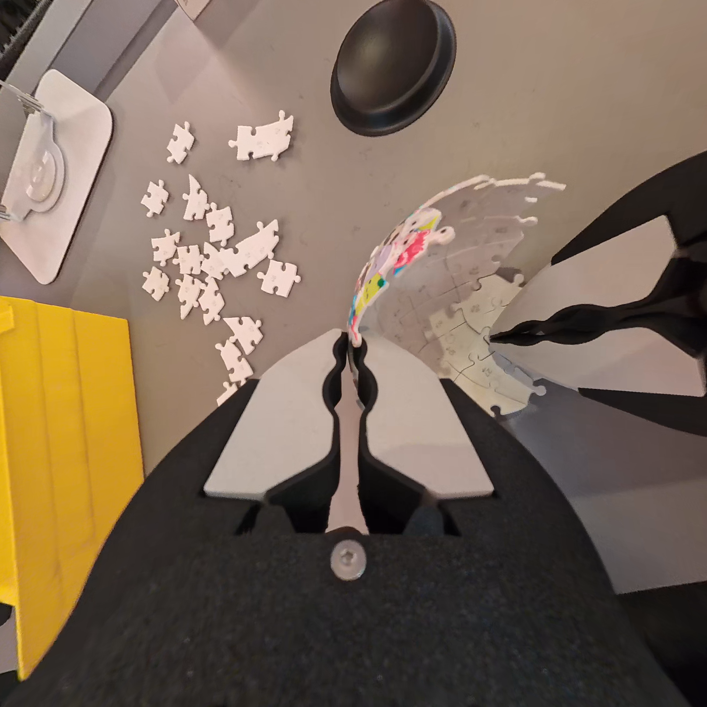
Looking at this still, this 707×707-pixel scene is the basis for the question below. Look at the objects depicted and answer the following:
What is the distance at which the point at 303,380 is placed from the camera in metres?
0.094

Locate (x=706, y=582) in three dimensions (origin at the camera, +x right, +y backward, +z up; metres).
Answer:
(0.222, -0.187, -0.144)

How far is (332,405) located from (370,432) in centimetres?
2.8

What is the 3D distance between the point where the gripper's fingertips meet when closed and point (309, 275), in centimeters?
11.4

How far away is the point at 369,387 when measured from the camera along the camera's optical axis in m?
0.096

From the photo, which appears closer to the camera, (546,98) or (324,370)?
(324,370)

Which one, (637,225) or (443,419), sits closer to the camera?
(443,419)

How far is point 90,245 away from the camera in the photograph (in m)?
0.342

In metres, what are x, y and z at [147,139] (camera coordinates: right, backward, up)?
(-0.213, -0.307, 0.221)

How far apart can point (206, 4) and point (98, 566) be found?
0.432 m

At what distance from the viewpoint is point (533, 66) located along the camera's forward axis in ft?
0.594

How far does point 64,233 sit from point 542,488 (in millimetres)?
512

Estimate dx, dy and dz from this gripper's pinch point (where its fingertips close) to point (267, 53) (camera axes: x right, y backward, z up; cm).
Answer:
(-7.2, -10.9, 24.5)

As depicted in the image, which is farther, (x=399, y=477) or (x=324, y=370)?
(x=324, y=370)

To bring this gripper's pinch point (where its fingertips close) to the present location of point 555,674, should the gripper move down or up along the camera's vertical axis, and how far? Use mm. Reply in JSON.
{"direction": "down", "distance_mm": 51}

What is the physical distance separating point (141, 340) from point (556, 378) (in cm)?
36.3

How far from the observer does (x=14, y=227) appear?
39.4 centimetres

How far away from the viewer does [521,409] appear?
184 millimetres

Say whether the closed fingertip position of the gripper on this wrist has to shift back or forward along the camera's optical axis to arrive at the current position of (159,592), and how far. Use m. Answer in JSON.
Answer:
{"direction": "back", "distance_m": 0.098}

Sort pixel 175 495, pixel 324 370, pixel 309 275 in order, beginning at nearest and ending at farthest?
pixel 175 495 → pixel 324 370 → pixel 309 275

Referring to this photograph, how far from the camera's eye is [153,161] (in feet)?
0.996

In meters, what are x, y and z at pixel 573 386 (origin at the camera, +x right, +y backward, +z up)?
(0.101, -0.136, -0.015)

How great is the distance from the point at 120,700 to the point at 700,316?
172 mm

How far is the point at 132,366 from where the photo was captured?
0.313 m

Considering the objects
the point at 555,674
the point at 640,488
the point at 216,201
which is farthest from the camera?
the point at 216,201

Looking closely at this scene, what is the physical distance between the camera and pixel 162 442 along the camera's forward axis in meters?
0.301

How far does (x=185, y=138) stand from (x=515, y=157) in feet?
0.956
